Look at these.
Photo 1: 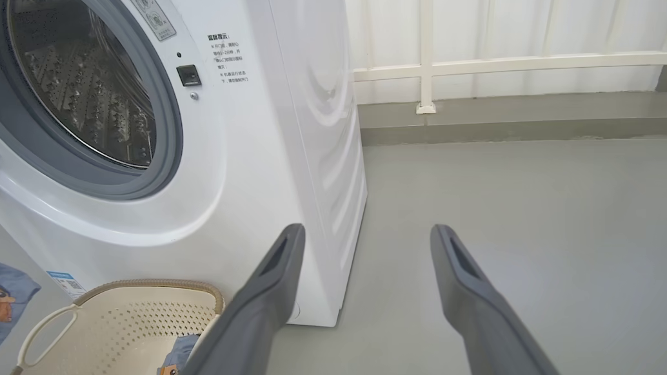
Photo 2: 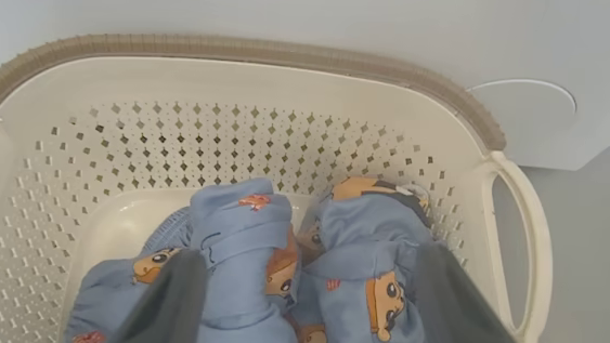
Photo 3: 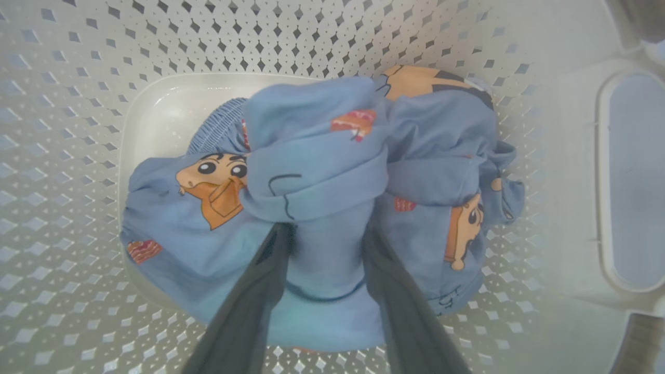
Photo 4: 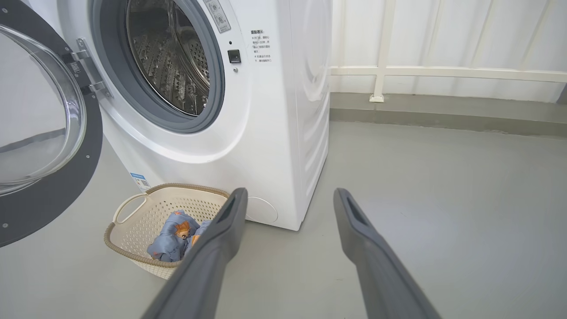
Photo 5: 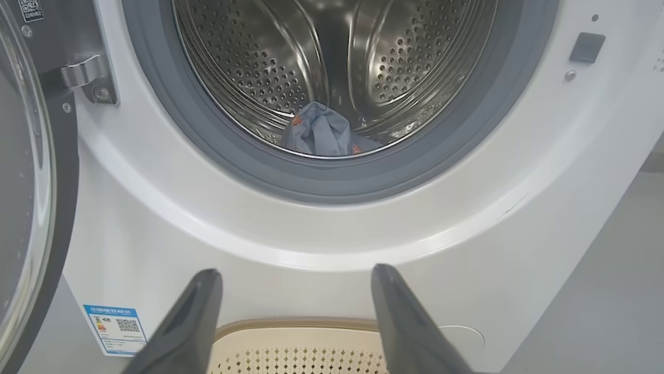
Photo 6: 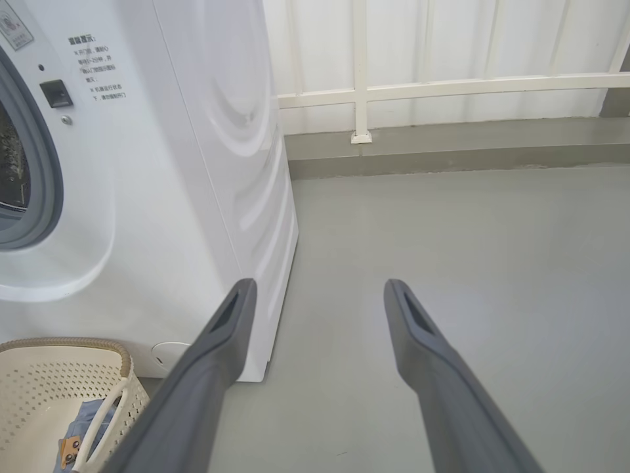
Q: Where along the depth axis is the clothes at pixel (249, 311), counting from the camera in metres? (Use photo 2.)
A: around 0.265 m
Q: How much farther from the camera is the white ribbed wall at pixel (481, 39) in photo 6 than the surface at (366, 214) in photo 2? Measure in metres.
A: 0.600 m
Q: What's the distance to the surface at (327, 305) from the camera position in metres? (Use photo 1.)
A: around 0.520 m
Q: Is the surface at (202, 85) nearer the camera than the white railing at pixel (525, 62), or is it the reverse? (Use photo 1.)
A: the surface at (202, 85)
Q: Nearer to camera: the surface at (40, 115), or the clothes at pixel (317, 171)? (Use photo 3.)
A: the clothes at pixel (317, 171)
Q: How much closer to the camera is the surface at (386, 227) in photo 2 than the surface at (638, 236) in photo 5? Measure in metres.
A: 0.609 m
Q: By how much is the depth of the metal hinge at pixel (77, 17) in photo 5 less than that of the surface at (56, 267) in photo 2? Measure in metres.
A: 0.076 m
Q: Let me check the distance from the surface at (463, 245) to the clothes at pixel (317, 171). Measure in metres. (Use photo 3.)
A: around 0.081 m
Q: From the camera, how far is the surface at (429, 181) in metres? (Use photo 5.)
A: around 0.387 m
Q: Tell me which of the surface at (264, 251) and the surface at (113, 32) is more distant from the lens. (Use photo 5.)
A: the surface at (264, 251)
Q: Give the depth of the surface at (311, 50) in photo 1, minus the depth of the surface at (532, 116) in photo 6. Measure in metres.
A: -0.716 m
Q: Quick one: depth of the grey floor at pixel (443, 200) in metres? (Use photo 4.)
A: around 0.651 m
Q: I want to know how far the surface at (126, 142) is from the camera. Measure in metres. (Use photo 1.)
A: around 0.565 m
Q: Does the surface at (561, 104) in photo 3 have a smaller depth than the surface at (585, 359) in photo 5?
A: yes
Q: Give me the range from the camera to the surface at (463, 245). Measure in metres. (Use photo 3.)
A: around 0.116 m
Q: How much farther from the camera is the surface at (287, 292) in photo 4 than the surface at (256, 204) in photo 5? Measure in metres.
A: 0.094 m
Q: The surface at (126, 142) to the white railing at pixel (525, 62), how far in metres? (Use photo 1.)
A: around 1.100 m
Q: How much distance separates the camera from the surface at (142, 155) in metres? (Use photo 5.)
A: around 0.350 m
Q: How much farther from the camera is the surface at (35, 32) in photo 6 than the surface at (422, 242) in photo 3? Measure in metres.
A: 0.121 m
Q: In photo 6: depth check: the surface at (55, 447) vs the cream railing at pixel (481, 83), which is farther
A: the cream railing at pixel (481, 83)
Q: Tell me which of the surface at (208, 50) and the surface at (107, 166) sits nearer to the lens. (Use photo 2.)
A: the surface at (208, 50)
